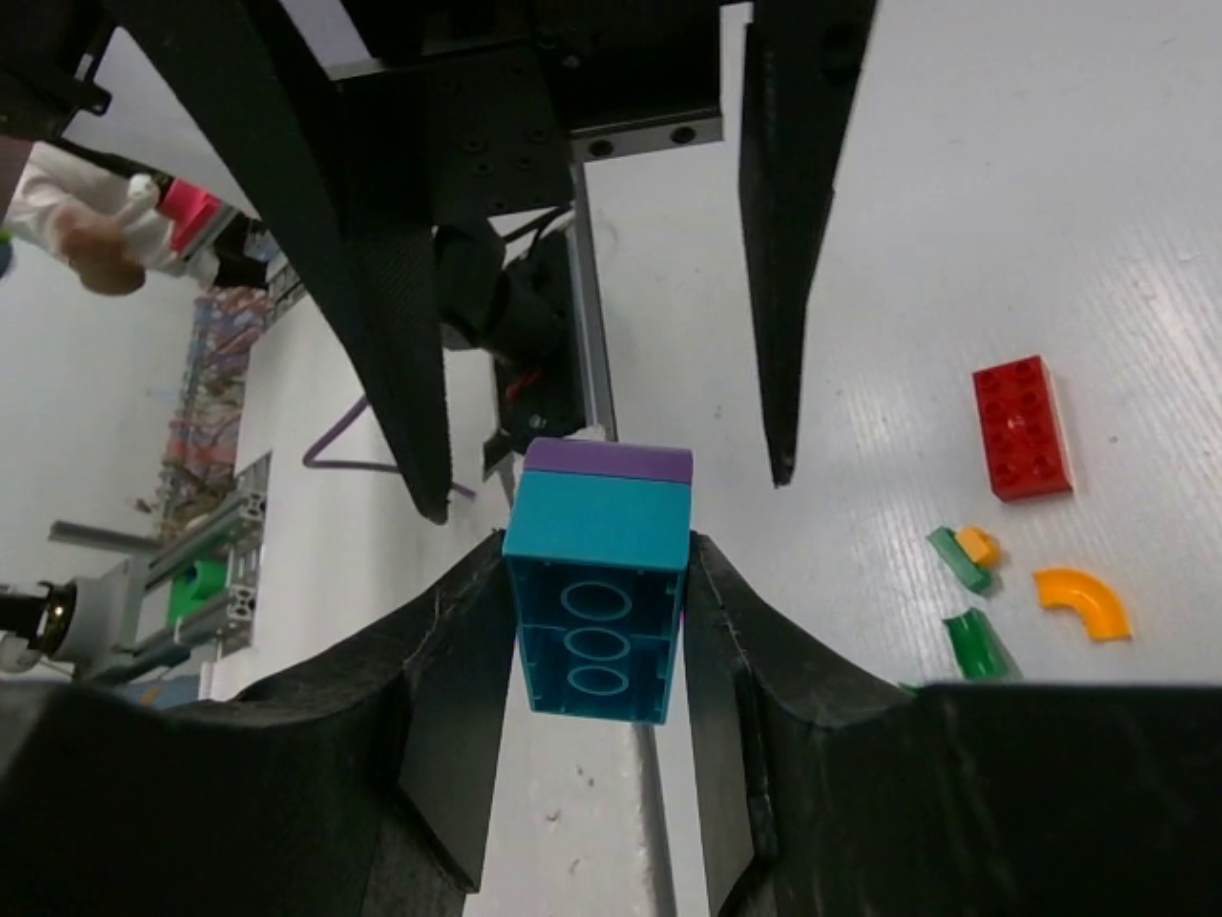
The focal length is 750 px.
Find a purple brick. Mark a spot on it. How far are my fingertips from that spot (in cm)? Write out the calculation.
Where the fingertips would meet: pixel (599, 548), depth ≈ 14.9 cm
Purple brick: pixel (606, 459), depth ≈ 13.9 cm
Forward = object depth - fingertip depth = 13.9 - 14.9 = -1.0 cm
Right of the fingertips ≈ 0.2 cm
Down from the fingertips ≈ -1.8 cm
Distance = sqrt(forward^2 + right^2 + down^2) = sqrt((-1.0)^2 + 0.2^2 + (-1.8)^2) = 2.1 cm
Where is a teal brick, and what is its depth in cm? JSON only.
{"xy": [594, 591], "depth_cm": 14.1}
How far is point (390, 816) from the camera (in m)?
0.070
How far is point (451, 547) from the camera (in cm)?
64.2
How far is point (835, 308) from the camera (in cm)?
45.9
